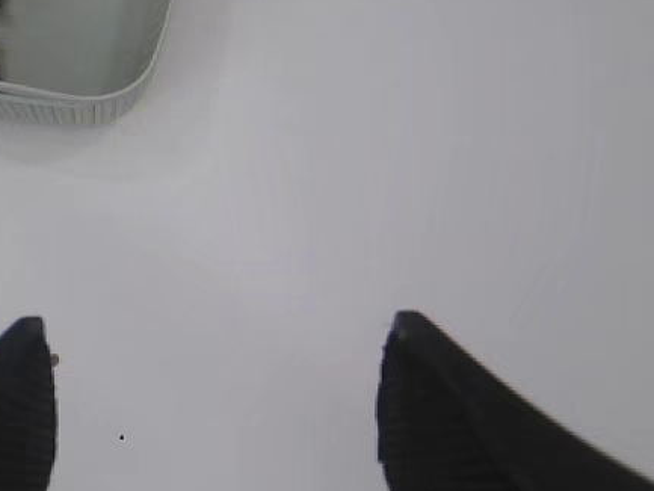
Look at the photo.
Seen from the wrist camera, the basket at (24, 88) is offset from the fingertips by 9 centimeters to the left.
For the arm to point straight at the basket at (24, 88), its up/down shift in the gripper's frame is 4 centimeters down.
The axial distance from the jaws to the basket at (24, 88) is 26 centimeters.
